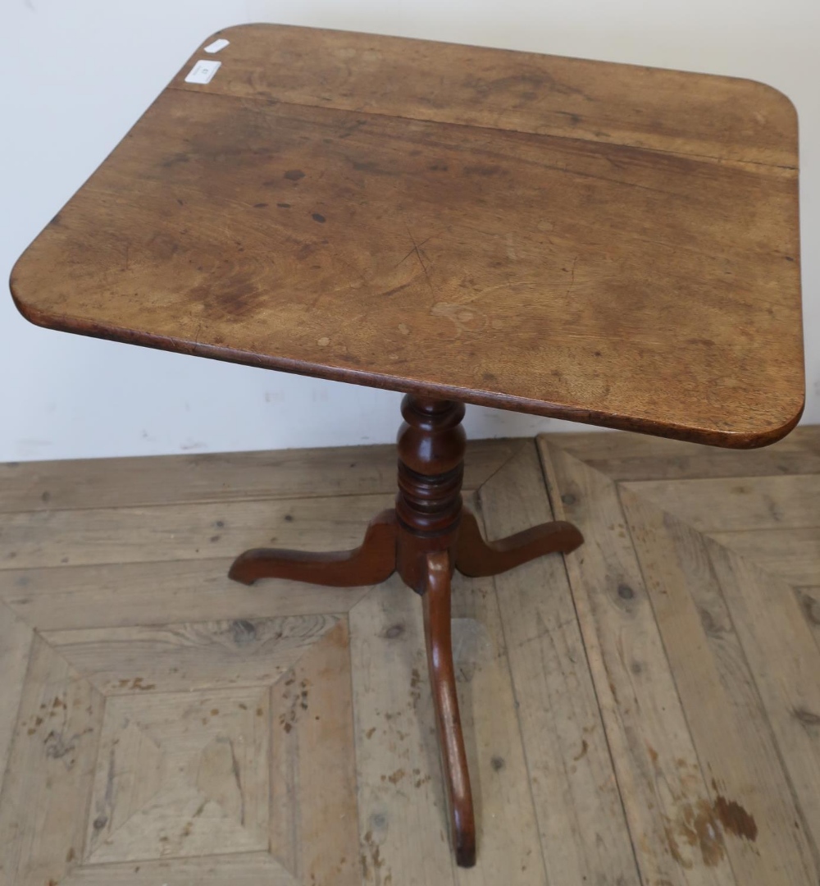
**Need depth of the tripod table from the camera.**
1.130 meters

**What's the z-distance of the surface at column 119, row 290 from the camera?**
1.101 meters

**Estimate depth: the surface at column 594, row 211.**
1.187 meters

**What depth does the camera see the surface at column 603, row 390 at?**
1.044 meters

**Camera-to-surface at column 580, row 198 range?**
1.199 meters

